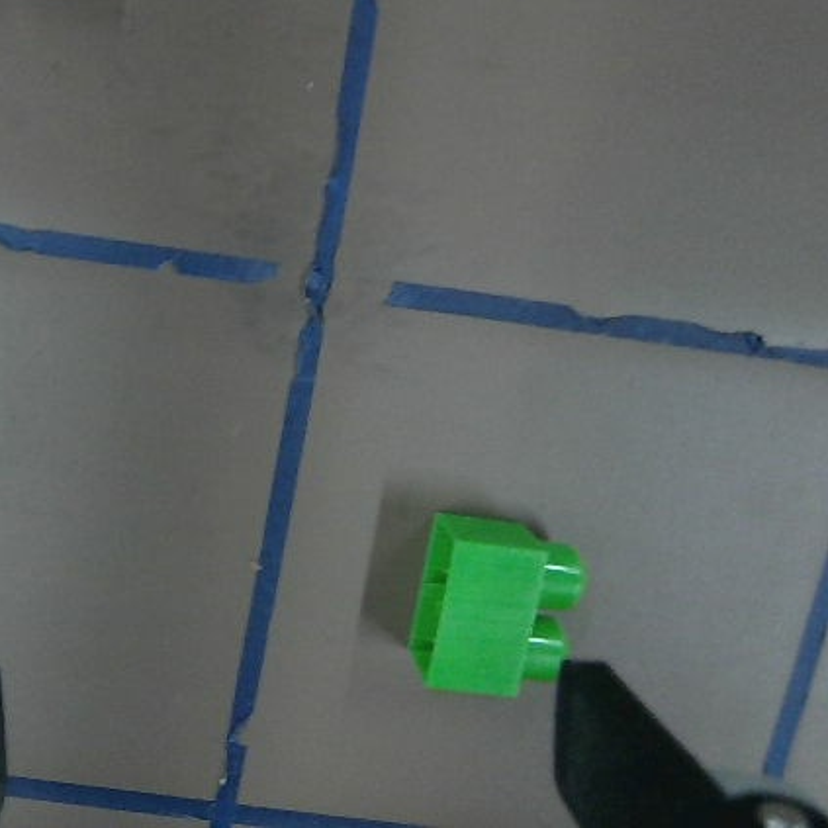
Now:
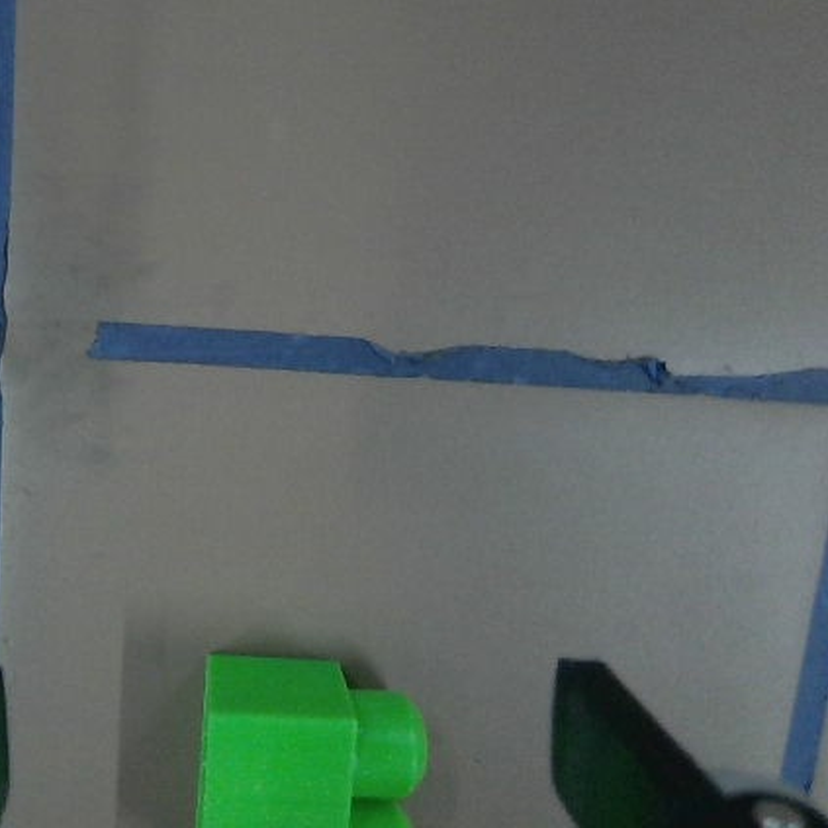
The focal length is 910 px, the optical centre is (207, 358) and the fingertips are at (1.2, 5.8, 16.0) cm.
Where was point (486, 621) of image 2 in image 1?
[625, 504]
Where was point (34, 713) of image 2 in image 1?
[313, 543]
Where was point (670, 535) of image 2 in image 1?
[751, 454]
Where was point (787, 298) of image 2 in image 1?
out of view
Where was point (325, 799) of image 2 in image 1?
[522, 602]
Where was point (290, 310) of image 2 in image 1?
[522, 282]
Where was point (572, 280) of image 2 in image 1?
[708, 277]
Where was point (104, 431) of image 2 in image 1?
[387, 355]
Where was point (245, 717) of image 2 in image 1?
[478, 545]
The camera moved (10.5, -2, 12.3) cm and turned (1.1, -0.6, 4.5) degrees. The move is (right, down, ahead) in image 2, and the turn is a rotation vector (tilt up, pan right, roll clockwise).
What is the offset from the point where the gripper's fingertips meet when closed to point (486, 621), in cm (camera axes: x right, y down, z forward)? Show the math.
Same point in image 1: (625, 504)
Lens distortion: small
Without the rotation = (625, 504) rotated by (-1.1, 0.6, -4.5) degrees = (649, 489)
Shift in x = 649 - 486 = 163 px
Pixels from centre = 649 - 207 = 442 px
Depth = (focal length · move right - pixels from centre · move ahead) / shift = (910 · 10.5 - 442 · 12.3) / 163 = (9555 - 5436.6) / 163 = 4118.4 / 163 = 25.3 cm
Right of the camera = (x - centre x) · depth / focal length = (486 - 207) · 25.3 / 910 = 7.8 cm
Down from the camera = (y - centre y) · depth / focal length = (621 - 358) · 25.3 / 910 = 7.3 cm
From the fingertips = (right, down, depth) - fingertips = (7.8, 7.3, 25.3) - (1.2, 5.8, 16.0) = (6.6, 1.5, 9.3) cm
Is that point where the fingertips would close? no
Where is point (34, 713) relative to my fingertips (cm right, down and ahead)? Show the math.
Same point in image 1: (313, 543)
Lens distortion: small
Without the rotation = (313, 543) rotated by (-1.1, 0.6, -4.5) degrees = (338, 552)
Shift in x = 338 - 34 = 304 px
Pixels from centre = 338 - 207 = 131 px
Depth = (focal length · move right - pixels from centre · move ahead) / shift = (910 · 10.5 - 131 · 12.3) / 304 = (9555 - 1611.3) / 304 = 7943.7 / 304 = 26.1 cm
Right of the camera = (x - centre x) · depth / focal length = (34 - 207) · 26.1 / 910 = -5.0 cm
Down from the camera = (y - centre y) · depth / focal length = (713 - 358) · 26.1 / 910 = 10.2 cm
From the fingertips = (right, down, depth) - fingertips = (-5.0, 10.2, 26.1) - (1.2, 5.8, 16.0) = (-6.2, 4.4, 10.1) cm
Is that point where the fingertips would close? no
